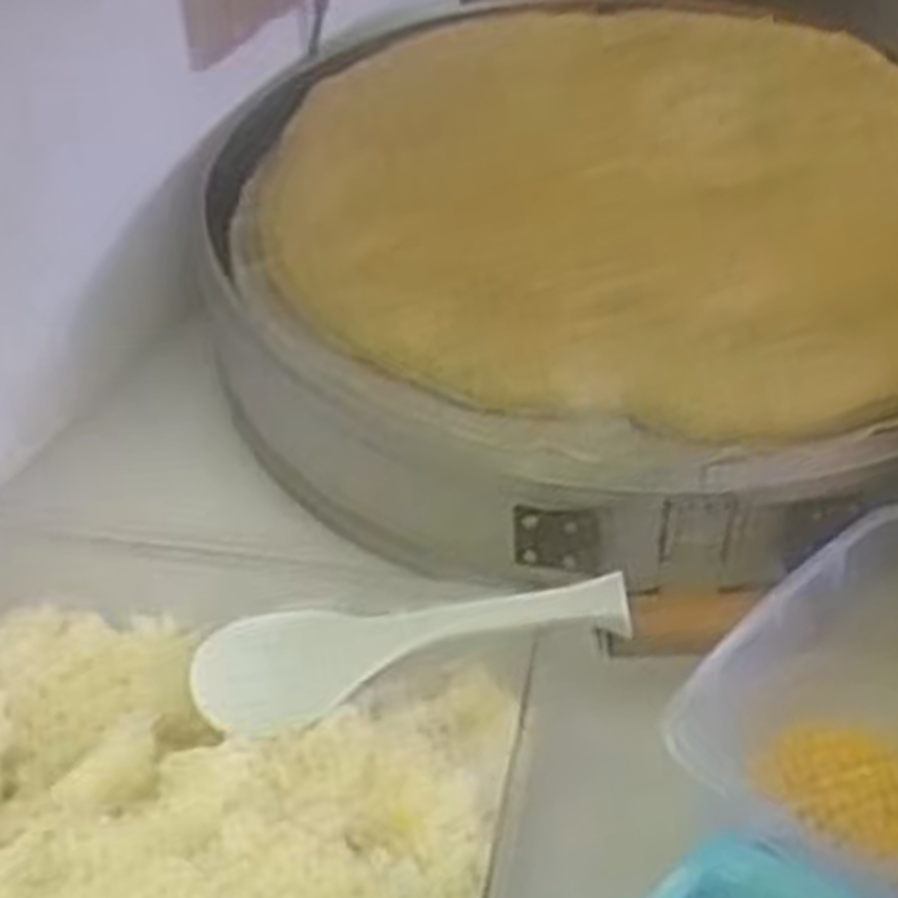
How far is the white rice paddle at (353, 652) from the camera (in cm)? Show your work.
Endpoints: (189, 694), (625, 585)
Real size ≈ 20.1 cm
Apparent size = √((625 - 189)² + (694 - 585)²) = 449 px
Focal length ≈ 1490 px
Distance from the camera = focal length × real size / apparent size = 1490 × 20.1 / 449 = 66.7 cm
